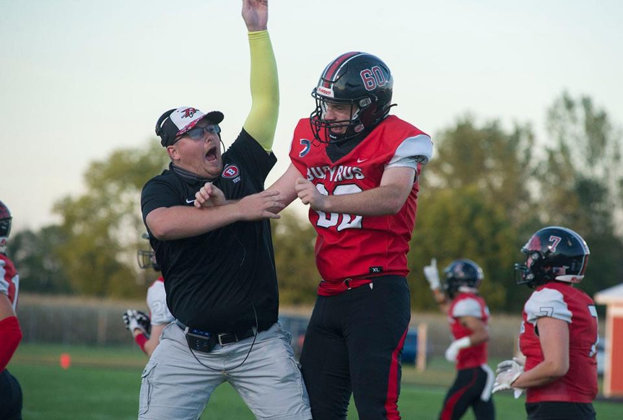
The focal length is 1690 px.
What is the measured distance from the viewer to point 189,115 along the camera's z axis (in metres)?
10.1

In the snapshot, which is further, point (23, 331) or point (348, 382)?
point (23, 331)

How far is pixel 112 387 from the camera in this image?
31.0m

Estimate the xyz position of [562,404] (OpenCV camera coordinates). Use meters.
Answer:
(1.52, 1.18, 10.23)

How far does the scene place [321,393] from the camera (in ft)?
31.5

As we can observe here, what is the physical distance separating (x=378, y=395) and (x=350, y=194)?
3.51 feet

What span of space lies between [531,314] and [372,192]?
1.99 meters

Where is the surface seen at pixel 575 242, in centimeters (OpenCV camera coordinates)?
(170, 21, 1087)

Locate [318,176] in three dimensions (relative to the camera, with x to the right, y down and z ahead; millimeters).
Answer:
(39, -191, 9680)

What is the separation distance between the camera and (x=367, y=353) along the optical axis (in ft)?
29.5

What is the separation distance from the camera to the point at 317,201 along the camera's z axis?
348 inches

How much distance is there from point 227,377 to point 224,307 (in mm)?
546

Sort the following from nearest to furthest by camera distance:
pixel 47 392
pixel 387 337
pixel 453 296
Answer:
1. pixel 387 337
2. pixel 453 296
3. pixel 47 392

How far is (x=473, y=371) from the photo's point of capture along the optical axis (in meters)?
18.9

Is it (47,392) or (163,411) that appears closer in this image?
(163,411)

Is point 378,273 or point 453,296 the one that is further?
point 453,296

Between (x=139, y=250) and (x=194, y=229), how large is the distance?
6.47 meters

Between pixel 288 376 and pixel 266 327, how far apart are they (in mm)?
446

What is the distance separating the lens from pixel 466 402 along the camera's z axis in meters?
18.4

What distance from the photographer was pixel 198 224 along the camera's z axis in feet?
29.9

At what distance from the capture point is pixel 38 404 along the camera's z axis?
83.7 feet

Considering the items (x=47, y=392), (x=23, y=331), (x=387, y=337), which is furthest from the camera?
(x=23, y=331)

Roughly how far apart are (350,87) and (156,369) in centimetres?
198
